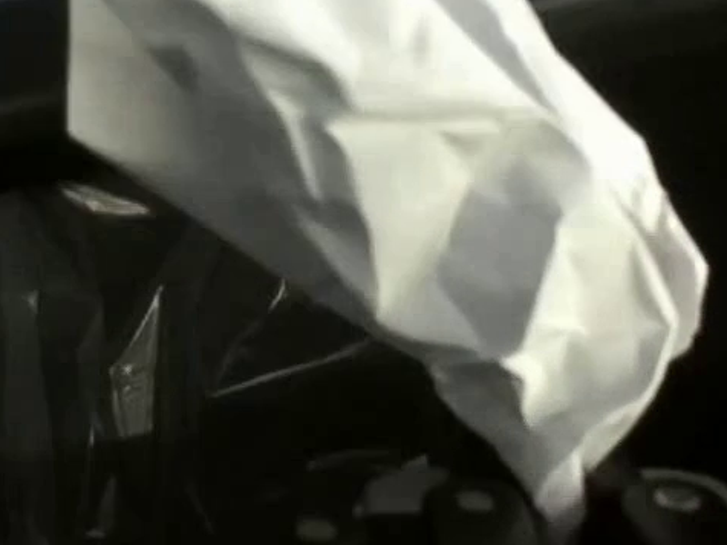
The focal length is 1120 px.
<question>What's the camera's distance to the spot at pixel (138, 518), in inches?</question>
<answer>19.8 inches</answer>
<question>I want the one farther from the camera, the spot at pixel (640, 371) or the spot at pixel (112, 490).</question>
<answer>the spot at pixel (112, 490)</answer>
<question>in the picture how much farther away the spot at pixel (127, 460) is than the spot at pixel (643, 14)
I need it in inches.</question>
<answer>13.3 inches</answer>
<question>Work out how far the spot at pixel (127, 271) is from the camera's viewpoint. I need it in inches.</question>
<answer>21.2 inches</answer>
